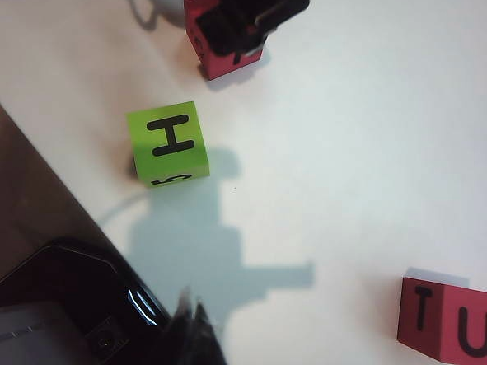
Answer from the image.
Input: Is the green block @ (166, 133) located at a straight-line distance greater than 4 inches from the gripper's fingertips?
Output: Yep
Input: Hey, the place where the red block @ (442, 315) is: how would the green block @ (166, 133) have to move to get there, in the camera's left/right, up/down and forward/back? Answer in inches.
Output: Right by 7.4 inches, then down by 4.9 inches, then back by 0.7 inches
